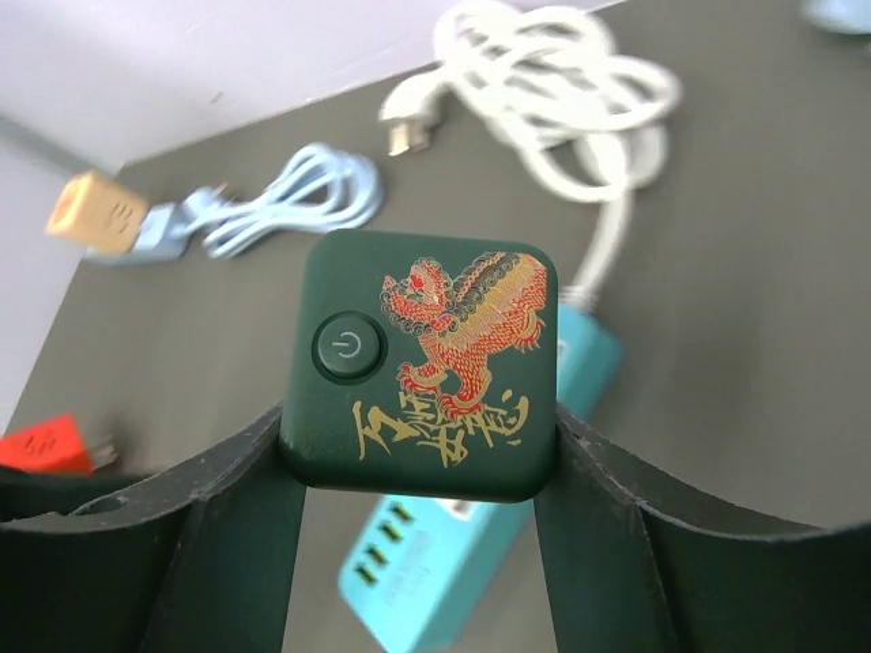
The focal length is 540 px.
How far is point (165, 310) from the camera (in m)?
0.49
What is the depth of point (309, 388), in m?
0.11
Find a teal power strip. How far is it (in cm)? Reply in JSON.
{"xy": [422, 565], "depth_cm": 21.6}
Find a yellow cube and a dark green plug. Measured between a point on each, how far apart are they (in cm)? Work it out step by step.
Yellow cube: at (98, 214), depth ≈ 48.3 cm
Dark green plug: at (422, 388), depth ≈ 10.6 cm
Difference across the image ≈ 32.7 cm
Depth difference = 48.3 - 10.6 = 37.7 cm
Distance = √(difference across the image² + depth difference²) = √(32.7² + 37.7²) = 49.9 cm
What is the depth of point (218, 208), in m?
0.44
